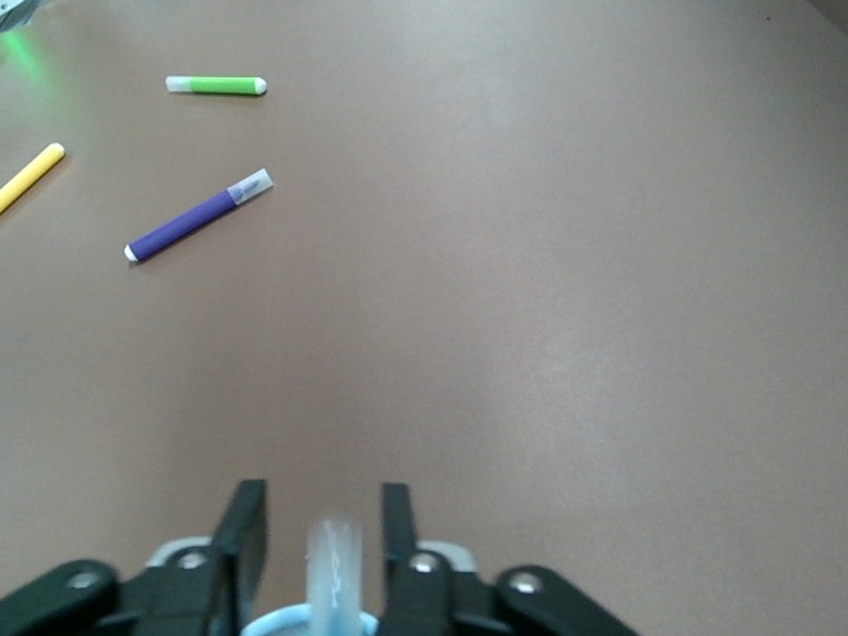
the purple marker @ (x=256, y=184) forward separation from the jaw tips along the gripper's pointing direction:
13.2 inches.
the purple marker lateral offset from jaws:
3.0 inches to the left.
